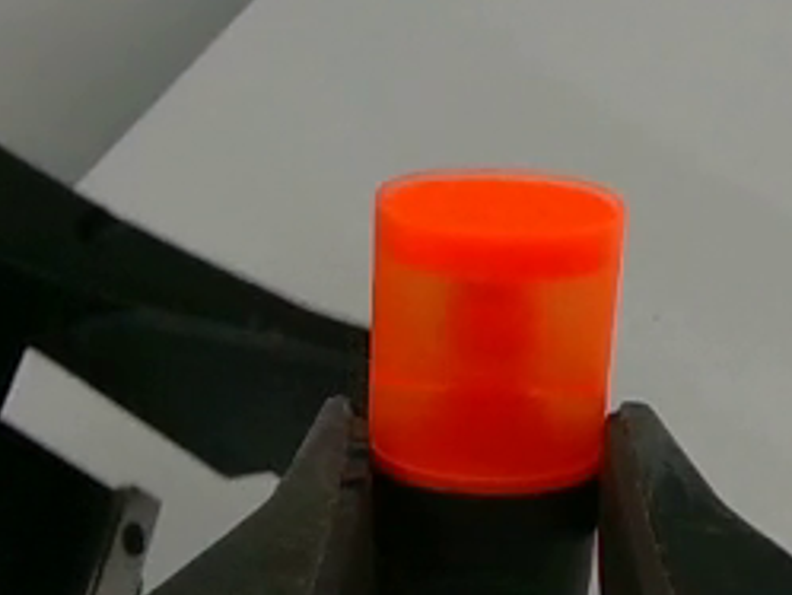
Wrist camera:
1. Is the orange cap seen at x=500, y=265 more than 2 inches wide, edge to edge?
no
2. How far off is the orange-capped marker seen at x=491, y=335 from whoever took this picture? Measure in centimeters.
Its depth is about 12.9 centimeters.
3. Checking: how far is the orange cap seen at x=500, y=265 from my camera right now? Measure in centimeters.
It's roughly 12.7 centimeters from the lens.
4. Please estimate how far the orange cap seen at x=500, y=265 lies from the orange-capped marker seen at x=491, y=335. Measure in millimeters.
roughly 8 millimeters
